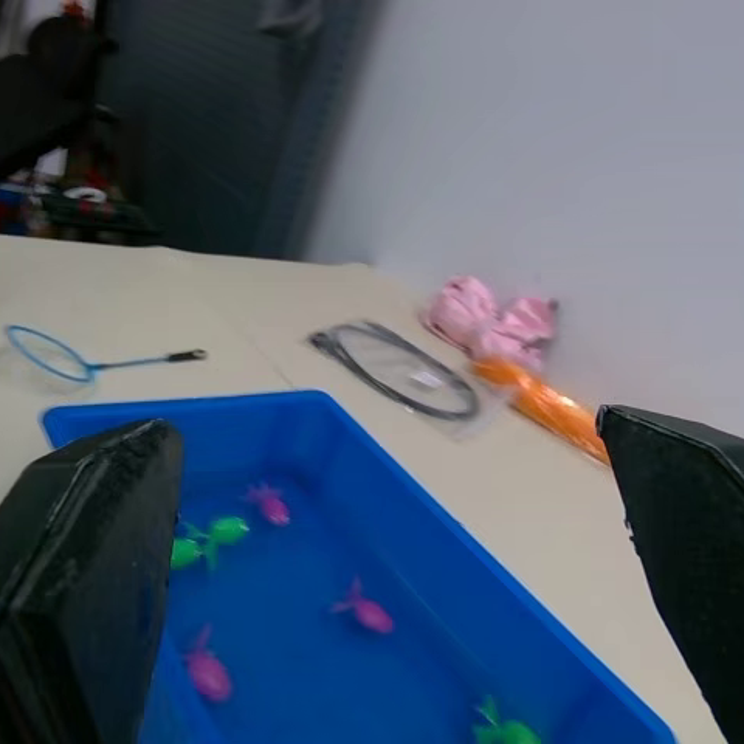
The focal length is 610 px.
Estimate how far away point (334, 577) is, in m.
0.35
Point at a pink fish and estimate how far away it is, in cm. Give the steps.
Position in the image: (371, 616)
Edge pixels: (347, 596), (391, 631)
Span in pixels = sqrt((391 - 347)^2 + (631 - 596)^2) = 56 px
Actual span: about 3.0 cm
Distance from the camera = focal length * actual span / span in pixels = 610 * 3.0 / 56 = 32.7 cm
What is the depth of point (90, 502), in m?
0.07
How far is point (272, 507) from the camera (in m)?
0.38
